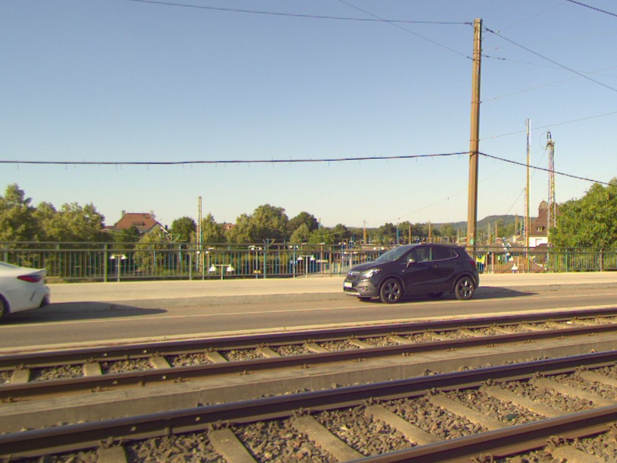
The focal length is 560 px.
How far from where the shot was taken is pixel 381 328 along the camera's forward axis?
333 inches

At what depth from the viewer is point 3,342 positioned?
30.4 feet

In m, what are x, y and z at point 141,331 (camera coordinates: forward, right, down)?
(9.90, -2.71, 1.60)

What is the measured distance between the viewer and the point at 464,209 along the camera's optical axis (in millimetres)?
25105

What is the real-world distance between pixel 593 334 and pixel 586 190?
34.7 m

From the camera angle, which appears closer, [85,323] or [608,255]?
[85,323]

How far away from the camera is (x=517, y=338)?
759cm

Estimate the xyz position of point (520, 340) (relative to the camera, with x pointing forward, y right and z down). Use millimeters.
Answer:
(7509, 2966, 1462)

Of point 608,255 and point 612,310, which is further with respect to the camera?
point 608,255

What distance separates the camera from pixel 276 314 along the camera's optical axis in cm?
1214

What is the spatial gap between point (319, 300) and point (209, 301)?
2859mm

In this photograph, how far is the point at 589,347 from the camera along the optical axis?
6.86 metres

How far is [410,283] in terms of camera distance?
15712 millimetres

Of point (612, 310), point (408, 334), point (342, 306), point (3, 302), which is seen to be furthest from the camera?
point (342, 306)

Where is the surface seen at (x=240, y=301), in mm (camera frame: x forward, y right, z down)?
(15188, -1712, 1758)

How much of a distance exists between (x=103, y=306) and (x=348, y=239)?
1032 centimetres

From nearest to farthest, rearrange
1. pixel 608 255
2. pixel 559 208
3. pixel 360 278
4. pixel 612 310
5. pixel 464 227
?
pixel 612 310
pixel 360 278
pixel 464 227
pixel 608 255
pixel 559 208

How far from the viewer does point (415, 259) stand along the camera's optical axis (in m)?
15.8

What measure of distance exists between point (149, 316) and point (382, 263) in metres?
6.22

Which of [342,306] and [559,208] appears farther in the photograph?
[559,208]

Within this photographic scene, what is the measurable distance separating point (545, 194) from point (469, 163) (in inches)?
1073

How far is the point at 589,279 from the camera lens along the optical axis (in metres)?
21.3

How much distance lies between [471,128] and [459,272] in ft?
35.1
